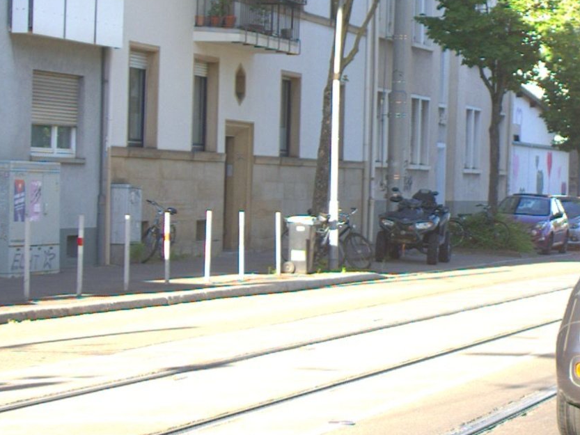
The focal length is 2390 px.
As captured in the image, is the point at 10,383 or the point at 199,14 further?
the point at 199,14

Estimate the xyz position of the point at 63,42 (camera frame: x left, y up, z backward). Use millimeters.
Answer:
(3441, 2637, -36105)

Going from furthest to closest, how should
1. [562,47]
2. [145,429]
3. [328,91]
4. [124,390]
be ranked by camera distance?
1. [562,47]
2. [328,91]
3. [124,390]
4. [145,429]

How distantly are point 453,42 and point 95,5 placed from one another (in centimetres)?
2707

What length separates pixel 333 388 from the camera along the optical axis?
17924 mm

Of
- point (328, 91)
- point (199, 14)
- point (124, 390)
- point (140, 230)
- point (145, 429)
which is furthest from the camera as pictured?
point (328, 91)

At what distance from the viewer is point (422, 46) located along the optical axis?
50.8m

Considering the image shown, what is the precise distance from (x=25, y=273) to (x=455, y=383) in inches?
636

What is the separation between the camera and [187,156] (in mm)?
41941

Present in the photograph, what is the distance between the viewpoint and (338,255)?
40.1 metres

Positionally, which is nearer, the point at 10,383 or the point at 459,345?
the point at 10,383

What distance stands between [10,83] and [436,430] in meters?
20.0

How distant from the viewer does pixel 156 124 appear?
1627 inches

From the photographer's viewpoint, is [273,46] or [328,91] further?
[328,91]

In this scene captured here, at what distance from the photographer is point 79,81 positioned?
37.1 metres

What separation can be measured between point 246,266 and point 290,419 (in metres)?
23.8

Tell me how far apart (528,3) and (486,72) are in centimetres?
867

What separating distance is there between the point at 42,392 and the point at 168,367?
265 centimetres

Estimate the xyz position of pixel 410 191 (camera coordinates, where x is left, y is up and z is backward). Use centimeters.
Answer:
(-256, 54, -5085)

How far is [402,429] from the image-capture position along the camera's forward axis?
15.0 m

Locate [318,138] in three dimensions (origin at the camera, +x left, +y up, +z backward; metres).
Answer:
(-0.60, 1.65, -50.34)

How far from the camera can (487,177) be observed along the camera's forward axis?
220ft

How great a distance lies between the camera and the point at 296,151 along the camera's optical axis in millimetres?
48573
